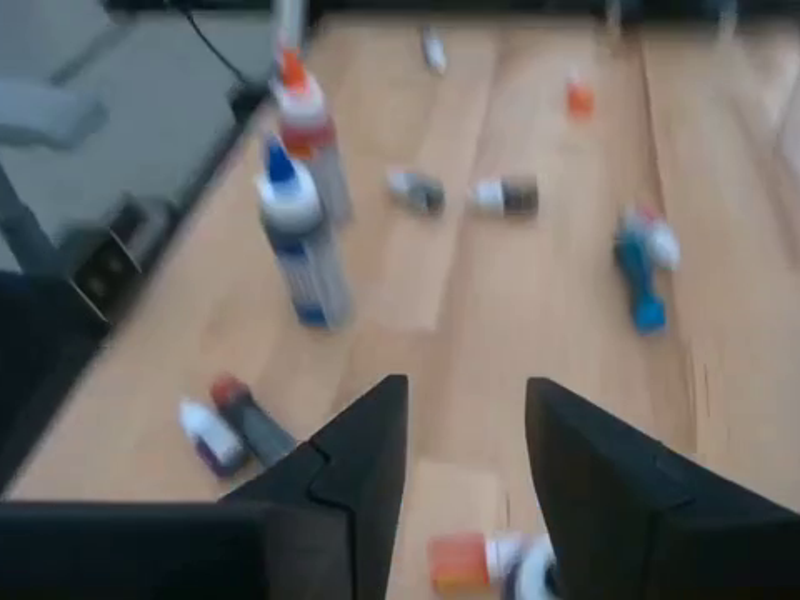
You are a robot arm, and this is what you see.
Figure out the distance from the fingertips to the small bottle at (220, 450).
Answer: About 19.3 centimeters straight-line.
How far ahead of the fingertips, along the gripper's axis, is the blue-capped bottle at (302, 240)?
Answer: About 16.9 centimeters, forward only.
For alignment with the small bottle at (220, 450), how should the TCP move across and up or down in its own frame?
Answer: Move the gripper 10.9 centimeters to the left and 10.2 centimeters down.
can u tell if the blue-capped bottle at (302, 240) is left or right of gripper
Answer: Left, judging by the image.
